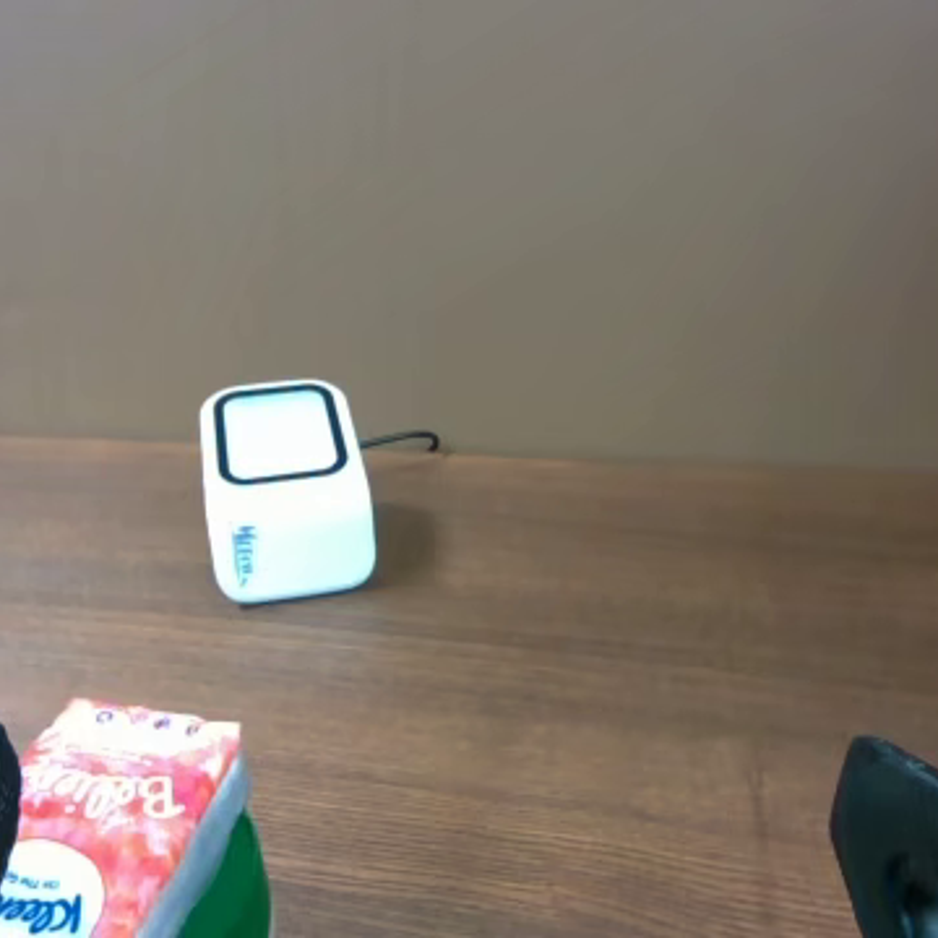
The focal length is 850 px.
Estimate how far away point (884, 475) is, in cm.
60.2
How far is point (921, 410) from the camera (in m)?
0.586
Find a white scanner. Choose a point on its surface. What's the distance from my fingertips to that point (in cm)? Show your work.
Where the fingertips would meet: pixel (424, 777), depth ~ 9.5 cm
White scanner: pixel (287, 496), depth ~ 46.6 cm
Forward = object depth - fingertip depth = 46.6 - 9.5 = 37.1 cm
Right of the fingertips ~ -7.6 cm
Down from the fingertips ~ -1.9 cm
Distance = sqrt(forward**2 + right**2 + down**2) = sqrt(37.1**2 + (-7.6)**2 + (-1.9)**2) = 37.9 cm
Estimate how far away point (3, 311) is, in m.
0.673
